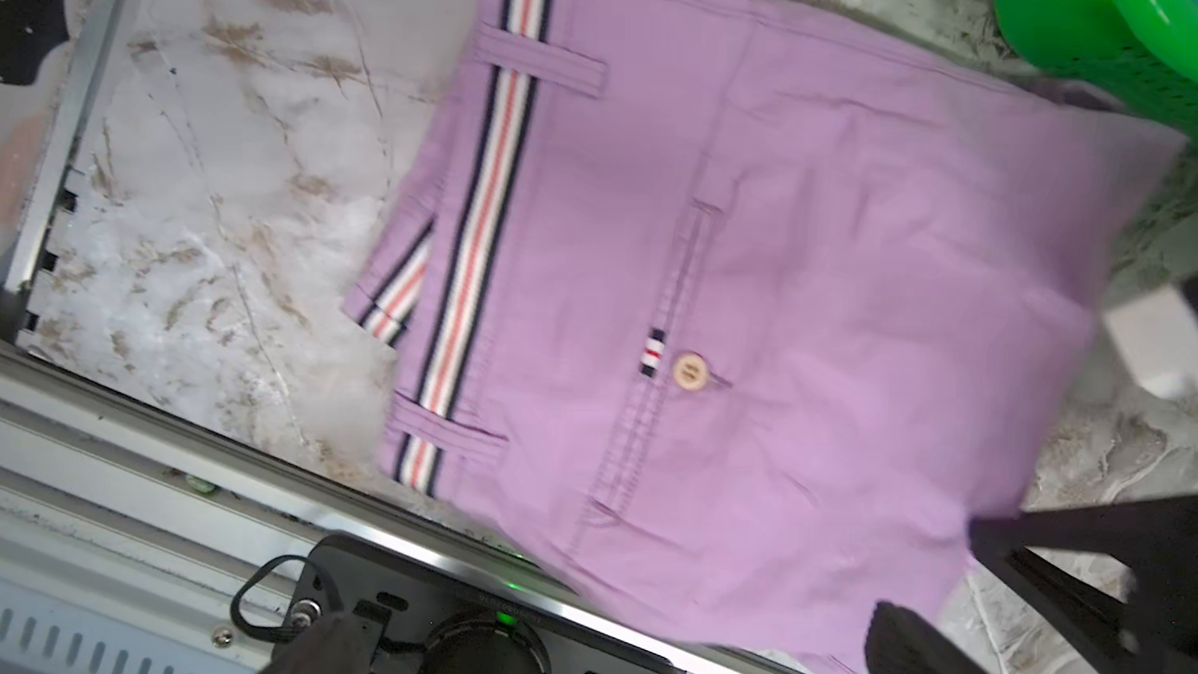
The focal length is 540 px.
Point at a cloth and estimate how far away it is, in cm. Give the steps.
Location: (749, 240)
Opposite edges: (400, 191), (1045, 431)
Apparent span = √((1045 − 400)² + (431 − 191)²) = 688 px
Actual span ≈ 29.9 cm
Depth = focal length × actual span ÷ apparent span = 540 × 29.9 ÷ 688 = 23.5 cm
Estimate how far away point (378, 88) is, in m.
0.24
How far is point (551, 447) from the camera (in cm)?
24.3
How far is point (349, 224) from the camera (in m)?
0.24
